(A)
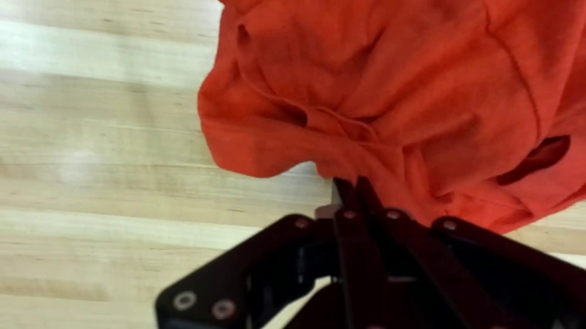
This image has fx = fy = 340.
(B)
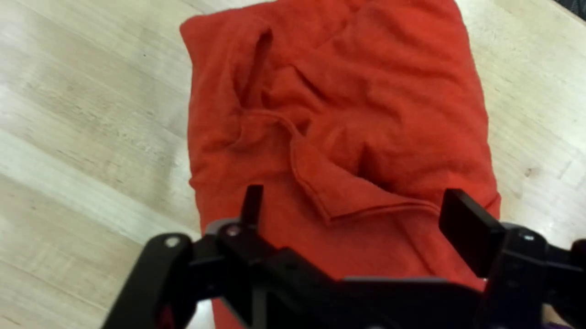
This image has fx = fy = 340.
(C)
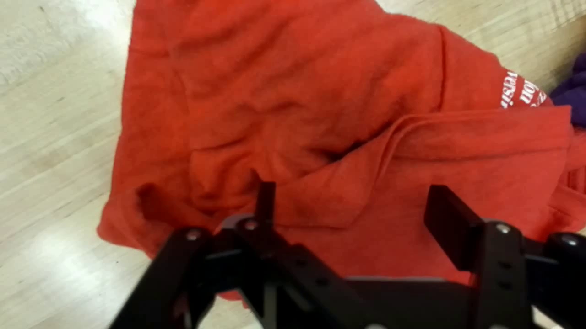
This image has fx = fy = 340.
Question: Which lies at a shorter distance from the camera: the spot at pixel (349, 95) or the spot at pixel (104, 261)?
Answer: the spot at pixel (349, 95)

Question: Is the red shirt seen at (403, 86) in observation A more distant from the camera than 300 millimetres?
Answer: no

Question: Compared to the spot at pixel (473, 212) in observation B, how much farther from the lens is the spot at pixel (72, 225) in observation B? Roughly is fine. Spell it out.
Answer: ninety-nine millimetres

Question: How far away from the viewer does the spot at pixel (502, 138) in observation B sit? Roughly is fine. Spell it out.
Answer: two hundred thirty-seven millimetres

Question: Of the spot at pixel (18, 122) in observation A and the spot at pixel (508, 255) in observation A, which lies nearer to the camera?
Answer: the spot at pixel (508, 255) in observation A

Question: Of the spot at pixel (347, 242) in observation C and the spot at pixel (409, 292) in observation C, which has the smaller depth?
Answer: the spot at pixel (409, 292) in observation C

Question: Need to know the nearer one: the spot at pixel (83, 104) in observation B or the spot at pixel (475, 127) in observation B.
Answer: the spot at pixel (475, 127) in observation B

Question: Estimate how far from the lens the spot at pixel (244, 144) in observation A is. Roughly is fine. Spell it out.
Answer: one hundred ninety-three millimetres

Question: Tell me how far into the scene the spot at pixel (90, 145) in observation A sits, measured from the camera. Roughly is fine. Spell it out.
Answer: two hundred twenty-four millimetres

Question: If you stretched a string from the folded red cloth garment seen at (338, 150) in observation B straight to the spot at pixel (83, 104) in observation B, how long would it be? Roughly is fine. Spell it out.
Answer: one hundred seventy-four millimetres

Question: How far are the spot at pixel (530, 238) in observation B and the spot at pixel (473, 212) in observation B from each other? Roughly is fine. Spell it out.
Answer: twenty-four millimetres

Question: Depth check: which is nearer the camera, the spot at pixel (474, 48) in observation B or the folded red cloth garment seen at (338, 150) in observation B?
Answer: the folded red cloth garment seen at (338, 150) in observation B

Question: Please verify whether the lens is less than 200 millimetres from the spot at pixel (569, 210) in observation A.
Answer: no

